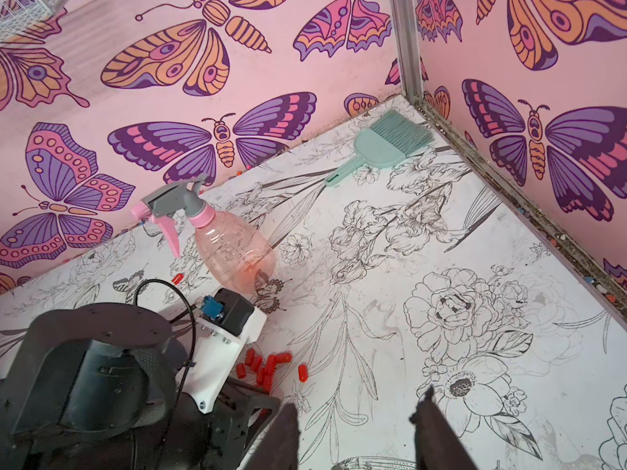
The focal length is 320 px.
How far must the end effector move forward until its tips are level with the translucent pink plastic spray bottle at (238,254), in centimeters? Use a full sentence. Along the tool axis, the translucent pink plastic spray bottle at (238,254) sits beyond the tool tip by 30.3 centimeters.
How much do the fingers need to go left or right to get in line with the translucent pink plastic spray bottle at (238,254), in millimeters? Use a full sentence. Seen from the wrist camera, the translucent pink plastic spray bottle at (238,254) is offset from the fingertips by 160 millimeters to the left.
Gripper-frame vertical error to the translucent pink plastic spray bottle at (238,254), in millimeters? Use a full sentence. In the gripper's frame, the vertical correction needed to align with the translucent pink plastic spray bottle at (238,254) is 115 millimeters down.
